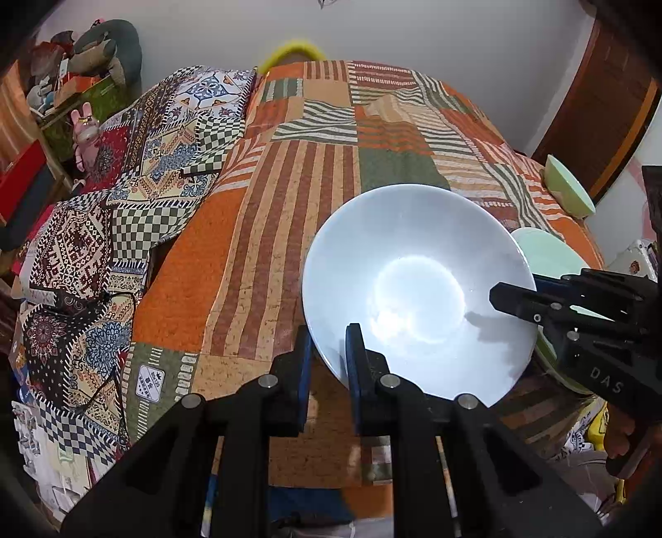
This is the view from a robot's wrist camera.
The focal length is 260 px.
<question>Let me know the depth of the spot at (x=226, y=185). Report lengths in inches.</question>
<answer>10.5</answer>
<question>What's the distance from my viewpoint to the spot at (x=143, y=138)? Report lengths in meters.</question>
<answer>0.432</answer>
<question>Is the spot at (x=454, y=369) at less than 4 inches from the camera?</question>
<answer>No.</answer>
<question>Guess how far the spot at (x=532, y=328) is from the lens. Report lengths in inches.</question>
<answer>4.7</answer>
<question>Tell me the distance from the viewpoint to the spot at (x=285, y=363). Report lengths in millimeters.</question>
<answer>89</answer>
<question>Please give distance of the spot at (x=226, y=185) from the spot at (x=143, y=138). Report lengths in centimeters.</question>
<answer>43.5</answer>
